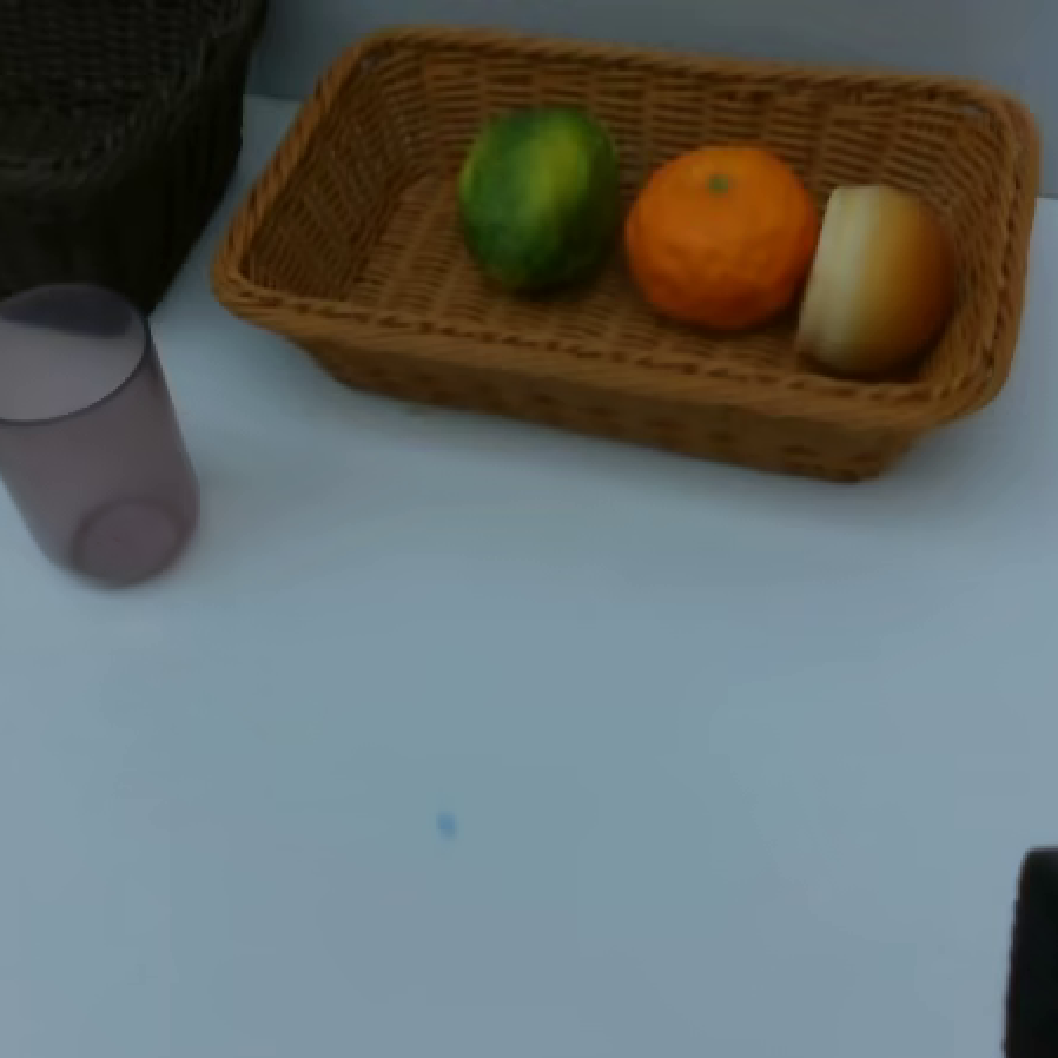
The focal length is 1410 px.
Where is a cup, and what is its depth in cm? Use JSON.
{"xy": [78, 432], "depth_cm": 42.0}
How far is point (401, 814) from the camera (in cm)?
42.3
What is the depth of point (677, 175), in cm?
50.4
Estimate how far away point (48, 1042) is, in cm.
38.8
